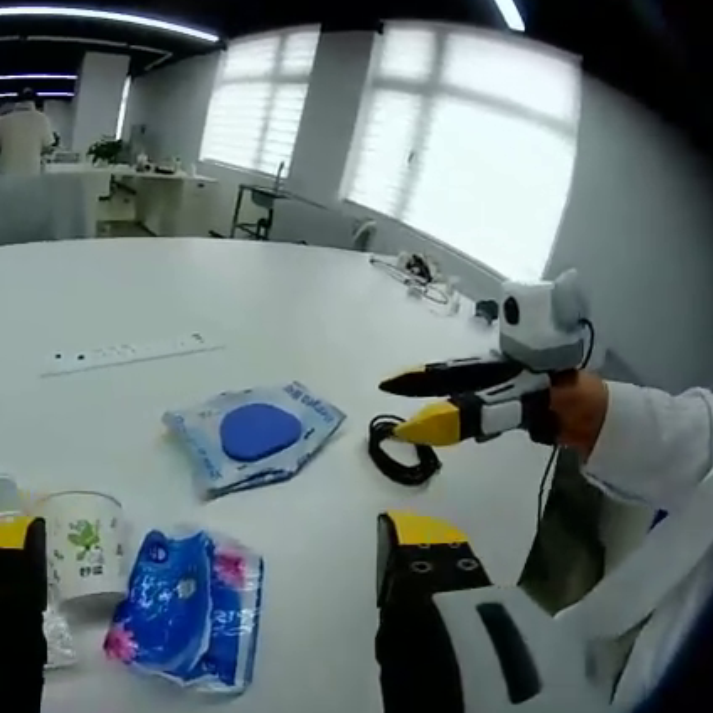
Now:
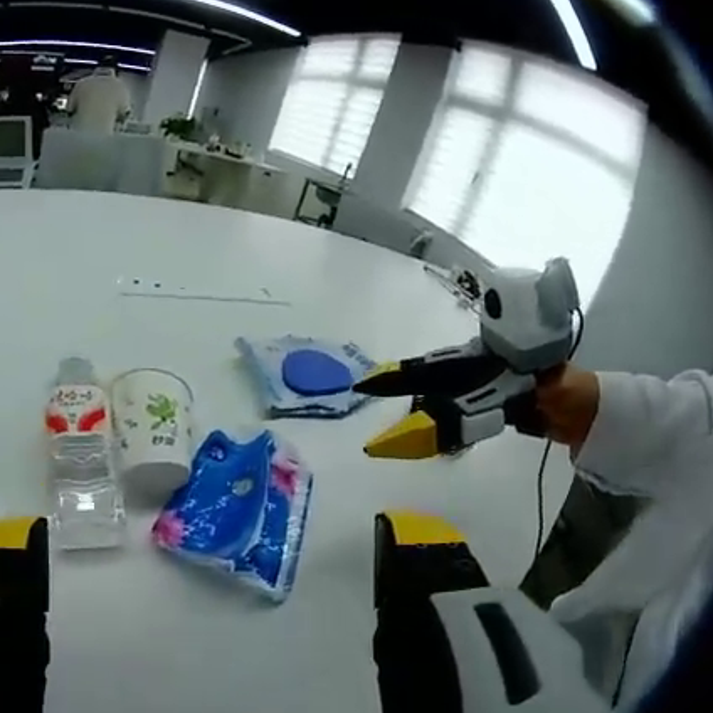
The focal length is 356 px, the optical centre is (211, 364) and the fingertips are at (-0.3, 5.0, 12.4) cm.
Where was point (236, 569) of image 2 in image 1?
[187, 681]
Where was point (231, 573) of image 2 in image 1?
[183, 685]
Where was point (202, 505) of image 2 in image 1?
[148, 613]
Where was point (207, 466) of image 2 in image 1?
[148, 571]
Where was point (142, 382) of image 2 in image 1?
[63, 507]
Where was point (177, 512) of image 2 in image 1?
[125, 623]
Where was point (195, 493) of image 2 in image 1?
[140, 601]
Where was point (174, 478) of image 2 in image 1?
[111, 599]
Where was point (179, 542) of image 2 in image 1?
[130, 655]
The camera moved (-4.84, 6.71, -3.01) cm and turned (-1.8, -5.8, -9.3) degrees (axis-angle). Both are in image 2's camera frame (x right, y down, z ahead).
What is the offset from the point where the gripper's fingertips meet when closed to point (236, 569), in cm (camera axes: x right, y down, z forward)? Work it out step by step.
In image 1: (187, 681)
Lens distortion: too large to triangulate
Estimated depth ≈ 20.7 cm
Right of the camera ≈ 1.6 cm
Down from the camera ≈ 13.5 cm
Offset = (right, down, depth) - fingertips = (1.6, 13.5, 20.7) - (-0.3, 5.0, 12.4) = (1.9, 8.5, 8.3) cm
Between the fingers? no
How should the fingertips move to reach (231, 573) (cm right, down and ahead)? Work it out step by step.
In image 1: (183, 685)
Lens distortion: too large to triangulate
Estimated depth ≈ 20.9 cm
Right of the camera ≈ 1.4 cm
Down from the camera ≈ 14.0 cm
Offset = (right, down, depth) - fingertips = (1.4, 14.0, 20.9) - (-0.3, 5.0, 12.4) = (1.7, 9.0, 8.5) cm
Between the fingers? no
